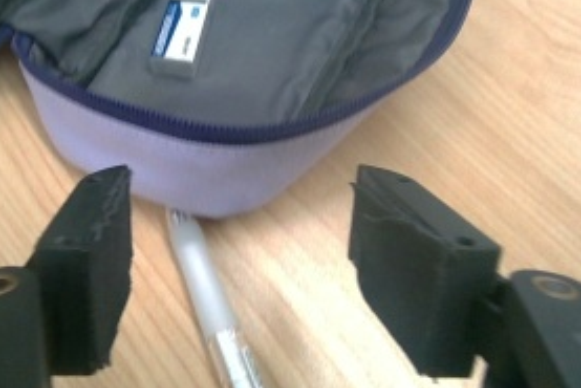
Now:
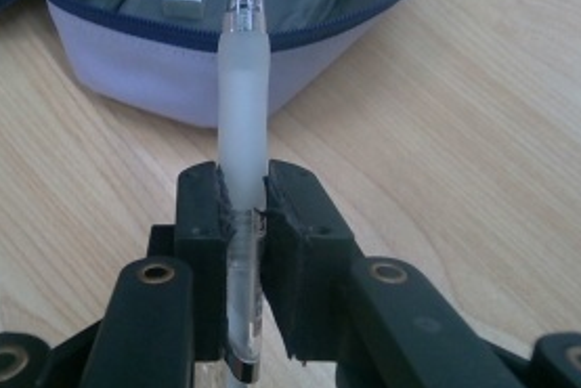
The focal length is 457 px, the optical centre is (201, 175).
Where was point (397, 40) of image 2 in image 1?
[411, 105]
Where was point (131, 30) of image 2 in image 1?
[109, 112]
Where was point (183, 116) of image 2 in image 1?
[170, 203]
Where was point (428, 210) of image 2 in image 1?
hidden
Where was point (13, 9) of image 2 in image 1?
out of view
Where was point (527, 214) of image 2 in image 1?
hidden
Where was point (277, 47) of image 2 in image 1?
[277, 138]
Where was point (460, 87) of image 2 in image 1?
[482, 163]
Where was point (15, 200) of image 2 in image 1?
out of view
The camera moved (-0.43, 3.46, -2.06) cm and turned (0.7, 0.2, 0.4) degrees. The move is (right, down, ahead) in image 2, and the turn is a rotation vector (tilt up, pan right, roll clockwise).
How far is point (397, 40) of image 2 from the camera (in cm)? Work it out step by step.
Match in image 1: (411, 105)
Lens distortion: small
Without the rotation = (411, 105) rotated by (-0.7, -0.2, -0.4) degrees = (408, 109)
Disparity in y = 109 - 40 = 69 px
Pixels from centre = 109 - 175 = -66 px
Depth = (focal length * move down - pixels from centre * move ahead) / disparity = (457 * 3.46 - (-66) * (-2.06)) / 69 = (1581.22 - 135.96) / 69 = 1445.26 / 69 = 20.9 cm
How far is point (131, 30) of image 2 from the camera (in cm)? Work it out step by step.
Match in image 1: (109, 112)
Lens distortion: small
Without the rotation = (109, 112) rotated by (-0.7, -0.2, -0.4) degrees = (107, 118)
Disparity in y = 118 - 30 = 88 px
Pixels from centre = 118 - 175 = -57 px
Depth = (focal length * move down - pixels from centre * move ahead) / disparity = (457 * 3.46 - (-57) * (-2.06)) / 88 = (1581.22 - 117.42) / 88 = 1463.8 / 88 = 16.6 cm
